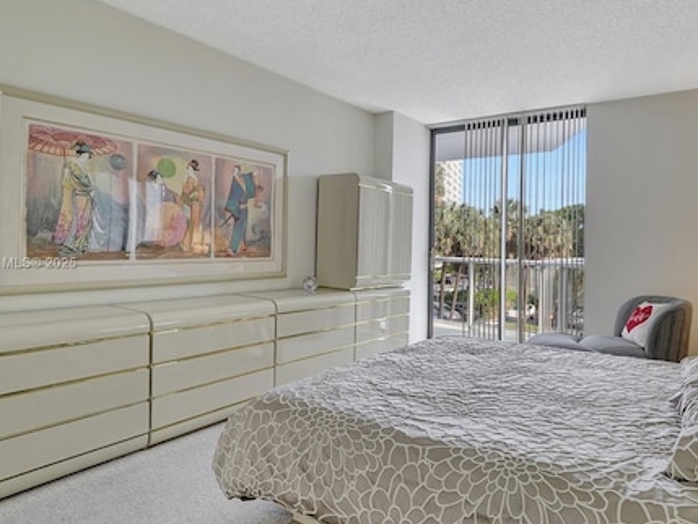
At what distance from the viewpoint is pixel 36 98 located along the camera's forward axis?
8.76 feet

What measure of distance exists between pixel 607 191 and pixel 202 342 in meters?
3.64

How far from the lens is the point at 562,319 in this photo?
4543mm

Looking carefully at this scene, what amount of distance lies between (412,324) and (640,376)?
10.4ft

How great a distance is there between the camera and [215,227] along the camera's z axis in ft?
11.8

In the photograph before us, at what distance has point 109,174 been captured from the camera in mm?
2991

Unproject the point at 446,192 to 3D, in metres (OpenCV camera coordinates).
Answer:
(1.14, -0.80, 5.45)

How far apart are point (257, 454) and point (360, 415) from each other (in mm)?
440

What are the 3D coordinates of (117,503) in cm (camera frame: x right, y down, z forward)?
(-103, 109, 224)

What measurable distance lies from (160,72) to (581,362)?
3154mm

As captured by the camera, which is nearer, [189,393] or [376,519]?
[376,519]

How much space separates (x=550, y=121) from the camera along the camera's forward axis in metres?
4.65

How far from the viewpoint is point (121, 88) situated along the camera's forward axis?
3045 millimetres

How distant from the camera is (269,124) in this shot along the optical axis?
3972 mm

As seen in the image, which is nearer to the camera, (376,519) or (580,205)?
(376,519)

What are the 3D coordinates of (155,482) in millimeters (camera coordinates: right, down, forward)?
(-943, 1084, 2429)

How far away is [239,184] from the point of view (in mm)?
3738

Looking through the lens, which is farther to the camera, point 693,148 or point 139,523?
point 693,148

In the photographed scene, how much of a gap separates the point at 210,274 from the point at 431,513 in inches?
102

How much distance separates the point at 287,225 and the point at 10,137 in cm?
198

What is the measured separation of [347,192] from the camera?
4265mm

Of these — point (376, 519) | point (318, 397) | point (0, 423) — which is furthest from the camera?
point (0, 423)

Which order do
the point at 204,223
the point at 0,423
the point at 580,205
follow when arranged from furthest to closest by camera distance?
the point at 580,205
the point at 204,223
the point at 0,423
